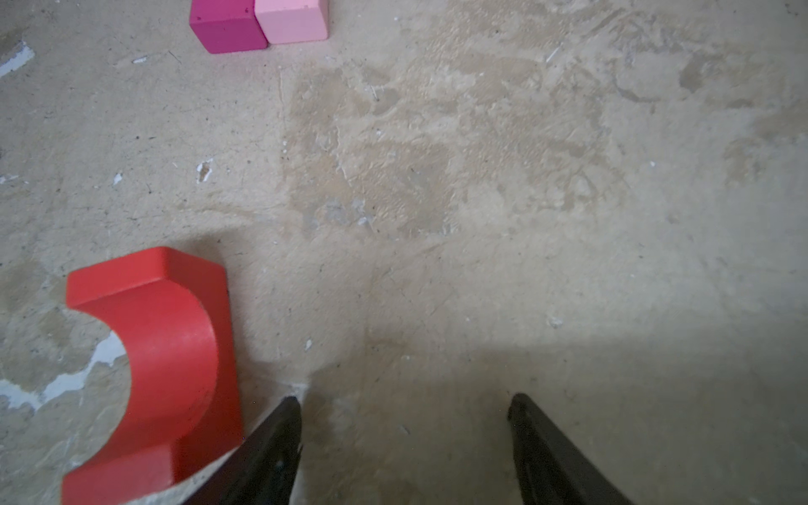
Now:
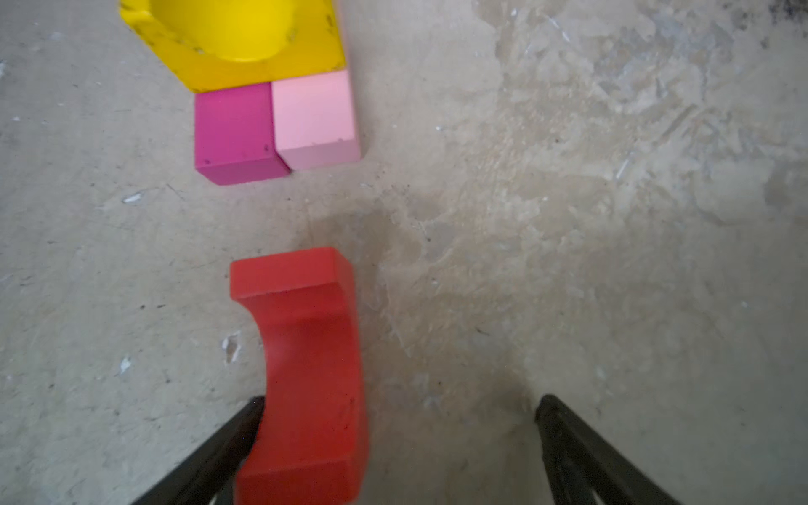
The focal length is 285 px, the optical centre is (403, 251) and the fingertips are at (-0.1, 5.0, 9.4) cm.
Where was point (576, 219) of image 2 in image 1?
[507, 90]
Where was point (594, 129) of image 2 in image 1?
[531, 24]
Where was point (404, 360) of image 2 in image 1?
[346, 188]
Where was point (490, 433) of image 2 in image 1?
[412, 248]
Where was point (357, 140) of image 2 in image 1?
[321, 13]
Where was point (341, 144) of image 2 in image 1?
[307, 13]
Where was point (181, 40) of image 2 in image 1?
out of view
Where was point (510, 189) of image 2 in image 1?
[452, 65]
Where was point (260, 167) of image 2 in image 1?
[241, 30]
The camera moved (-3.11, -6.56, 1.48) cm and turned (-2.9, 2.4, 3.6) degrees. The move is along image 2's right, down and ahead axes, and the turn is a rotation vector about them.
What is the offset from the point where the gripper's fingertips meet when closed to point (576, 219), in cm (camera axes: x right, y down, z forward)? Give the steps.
Match in image 1: (507, 90)
Lens distortion: small
Corrected for the turn = (507, 90) rotated by (2.9, -2.4, -3.6) degrees = (486, 67)
Shift in y = 67 - 219 = -152 px
Pixels from centre = 67 - 251 = -184 px
Depth = (focal length · move down - pixels from centre · move ahead) / shift = (285 · (-6.56) - (-184) · 1.48) / (-152) = (-1869.6 - (-272.32)) / (-152) = -1597.28 / (-152) = 10.5 cm
Right of the camera = (x - centre x) · depth / focal length = (576 - 403) · 10.5 / 285 = 6.4 cm
Down from the camera = (y - centre y) · depth / focal length = (219 - 251) · 10.5 / 285 = -1.2 cm
Offset = (right, down, depth) - fingertips = (6.4, -1.2, 10.5) - (-0.1, 5.0, 9.4) = (6.5, -6.2, 1.1) cm
Between the fingers? no
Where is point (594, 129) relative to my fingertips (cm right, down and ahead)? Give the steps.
Match in image 1: (531, 24)
Lens distortion: small
Corrected for the turn = (531, 24) rotated by (2.9, -2.4, -3.6) degrees = (507, -4)
Shift in y = -4 - 129 = -133 px
Pixels from centre = -4 - 251 = -255 px
Depth = (focal length · move down - pixels from centre · move ahead) / shift = (285 · (-6.56) - (-255) · 1.48) / (-133) = (-1869.6 - (-377.4)) / (-133) = -1492.2 / (-133) = 11.2 cm
Right of the camera ≈ 7.6 cm
Down from the camera ≈ -4.5 cm
Offset = (right, down, depth) - fingertips = (7.6, -4.5, 11.2) - (-0.1, 5.0, 9.4) = (7.7, -9.5, 1.8) cm
Between the fingers? no
